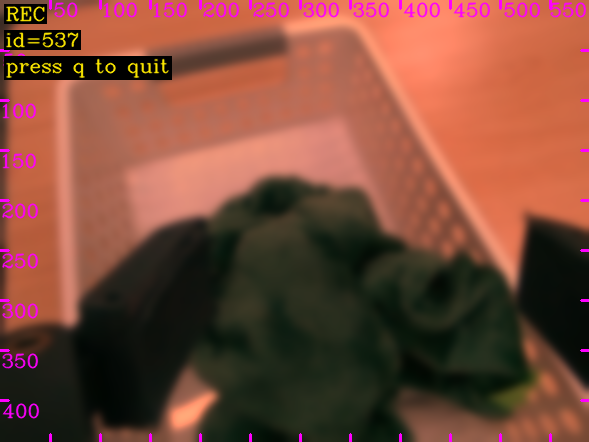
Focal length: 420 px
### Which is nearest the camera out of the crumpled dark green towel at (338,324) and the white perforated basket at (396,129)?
crumpled dark green towel

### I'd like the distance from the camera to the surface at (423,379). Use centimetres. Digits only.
18.4

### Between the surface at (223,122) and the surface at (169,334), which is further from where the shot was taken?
surface at (223,122)

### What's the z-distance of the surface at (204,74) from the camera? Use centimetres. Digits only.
28.4

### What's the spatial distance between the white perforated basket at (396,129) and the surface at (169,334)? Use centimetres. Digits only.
18.1

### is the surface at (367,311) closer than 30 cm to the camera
Yep.

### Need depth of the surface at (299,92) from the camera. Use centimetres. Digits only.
27.7

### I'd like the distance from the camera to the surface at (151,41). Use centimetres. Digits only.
35.4

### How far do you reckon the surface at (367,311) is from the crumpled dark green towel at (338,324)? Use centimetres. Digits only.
1.1

